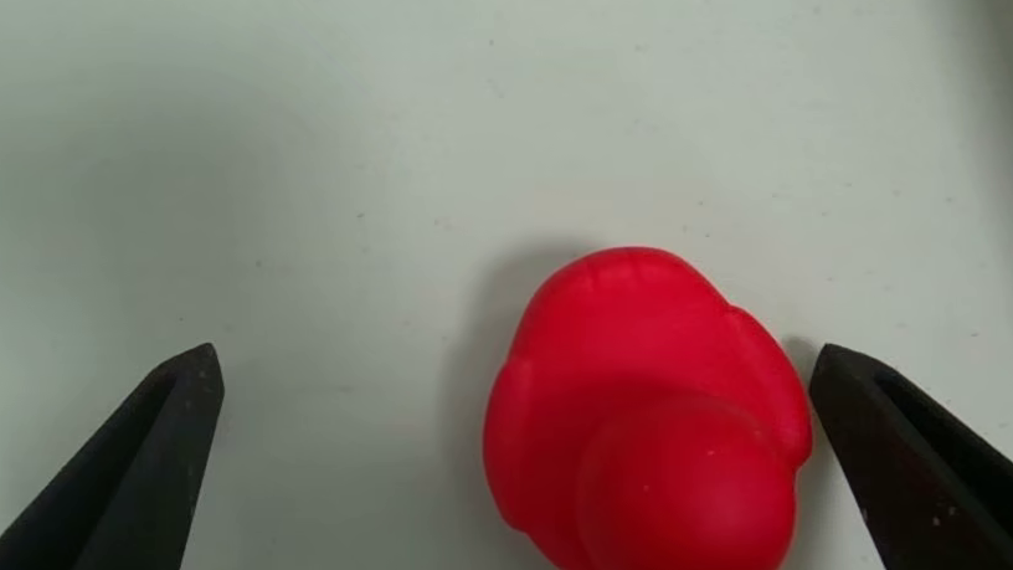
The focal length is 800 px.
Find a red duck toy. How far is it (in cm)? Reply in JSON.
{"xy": [647, 436], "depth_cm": 9.6}
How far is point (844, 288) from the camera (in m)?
0.132
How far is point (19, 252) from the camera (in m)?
0.142
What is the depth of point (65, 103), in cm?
14.3
